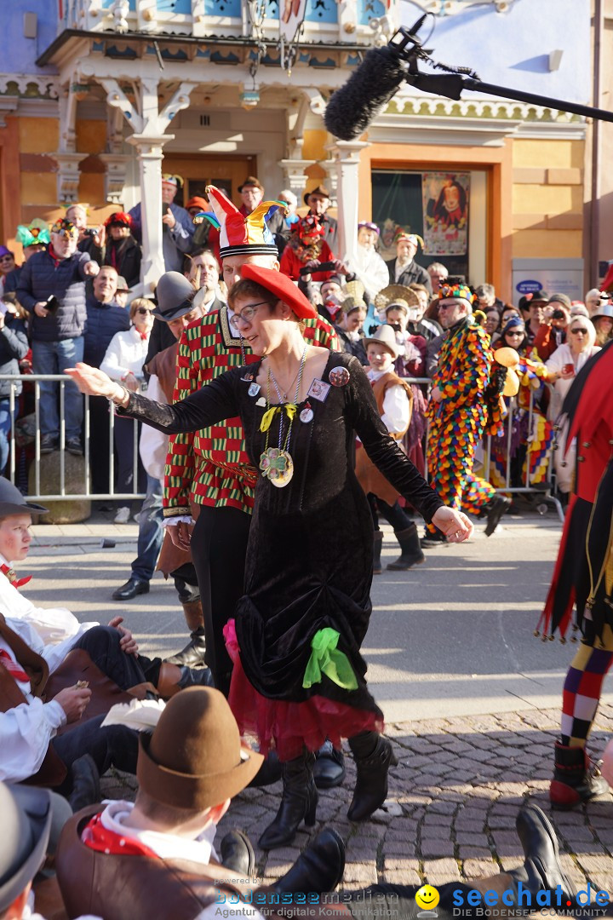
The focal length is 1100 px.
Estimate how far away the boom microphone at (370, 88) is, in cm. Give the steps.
Edge pixels: (397, 53), (331, 134)
Real size across the line of sight ≈ 35.9 cm
Size in pixels = sqrt((397 - 331)^2 + (134 - 53)^2) = 104 px
Distance from the camera = focal length * real size / size in pixels = 1100 * 35.9 / 104 = 379.7 cm
